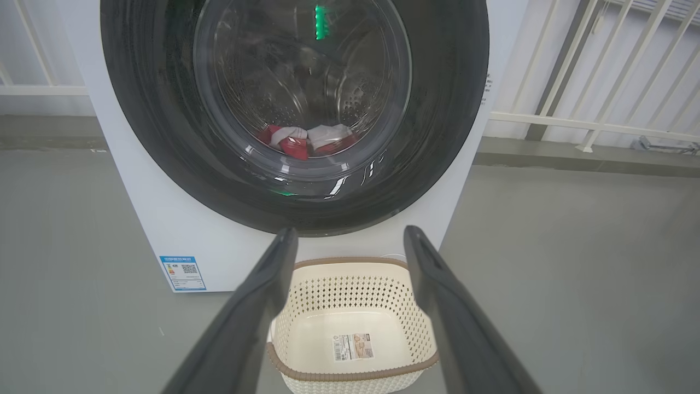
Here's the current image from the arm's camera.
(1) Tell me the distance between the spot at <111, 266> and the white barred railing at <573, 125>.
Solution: 193.5 centimetres
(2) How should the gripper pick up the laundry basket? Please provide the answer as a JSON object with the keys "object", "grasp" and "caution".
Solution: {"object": "cream perforated basket with a brown rim", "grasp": "Close the fingers on either side of the rim and one wall, then lift slowly.", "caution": "Avoid squeezing hard, as the thin perforated wall may flex, and keep the basket level while lifting."}
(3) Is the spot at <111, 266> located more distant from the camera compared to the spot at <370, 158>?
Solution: yes
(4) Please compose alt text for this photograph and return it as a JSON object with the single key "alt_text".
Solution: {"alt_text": "Two dark gripper fingers above a cream perforated basket on a grey floor, in front of a white front-loading washing machine with red and white fabric in its drum."}
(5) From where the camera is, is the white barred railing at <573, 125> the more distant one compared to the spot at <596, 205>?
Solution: yes
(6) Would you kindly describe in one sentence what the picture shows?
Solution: The picture shows a white front-loading laundry machine with red and white fabric inside its drum, a cream basket on the grey floor before it, and two dark gripper fingers in the foreground.
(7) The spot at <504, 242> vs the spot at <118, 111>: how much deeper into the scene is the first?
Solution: 48.4 centimetres
